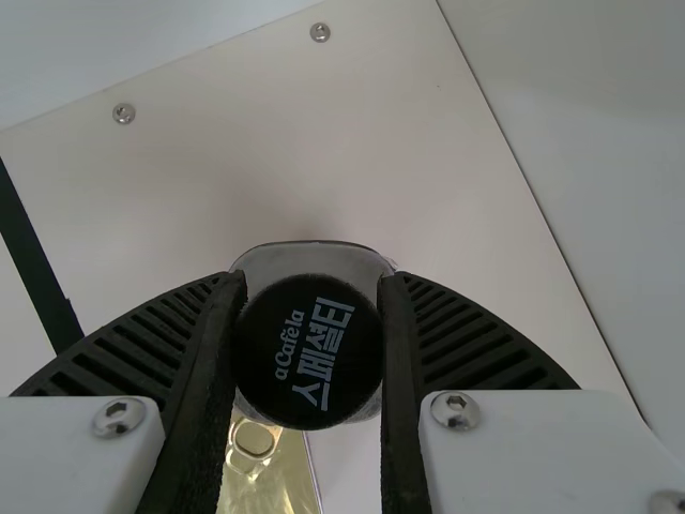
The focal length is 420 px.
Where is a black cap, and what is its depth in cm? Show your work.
Position in the image: (307, 350)
Edges: (307, 275), (307, 428)
Size in pixels = 428 - 275 = 153 px
True size ~ 3.5 cm
Distance = focal length * true size / size in pixels = 420 * 3.5 / 153 = 9.6 cm
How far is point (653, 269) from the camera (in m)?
0.222
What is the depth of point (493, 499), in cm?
5.1
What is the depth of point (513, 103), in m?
0.268
